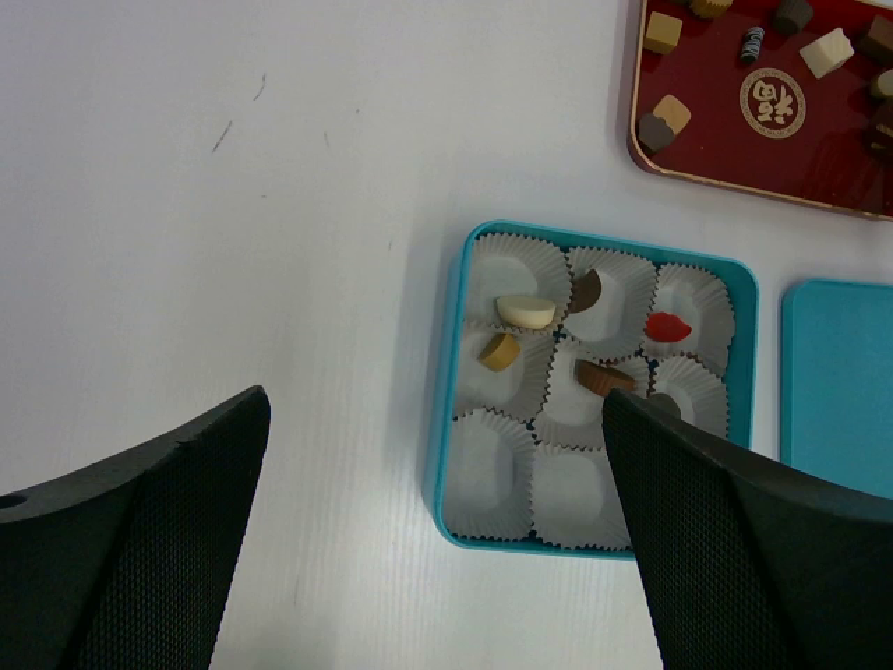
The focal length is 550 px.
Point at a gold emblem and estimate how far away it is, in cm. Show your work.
Location: (773, 103)
Edge pixels: (746, 77), (798, 129)
Span in the image = √((798 − 746)² + (129 − 77)²) = 74 px
True span ≈ 5.5 cm
Depth = focal length × true span / span in the image = 550 × 5.5 / 74 = 40.9 cm
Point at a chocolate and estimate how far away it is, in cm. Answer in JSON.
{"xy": [786, 27], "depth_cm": 40.5}
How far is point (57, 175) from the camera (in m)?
0.33
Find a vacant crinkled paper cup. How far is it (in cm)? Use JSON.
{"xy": [491, 447], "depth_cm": 34.7}
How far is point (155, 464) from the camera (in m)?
0.09
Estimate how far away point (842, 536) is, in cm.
6.3
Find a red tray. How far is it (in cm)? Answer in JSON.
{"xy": [819, 166], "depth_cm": 40.5}
